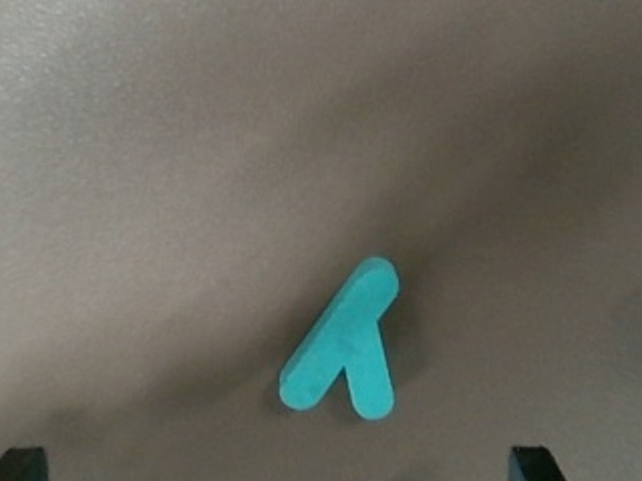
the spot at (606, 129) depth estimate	0.157 m
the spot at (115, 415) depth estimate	0.169 m
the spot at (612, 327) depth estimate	0.169 m
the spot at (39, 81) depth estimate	0.148 m
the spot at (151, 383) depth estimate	0.167 m
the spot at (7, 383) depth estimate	0.165 m
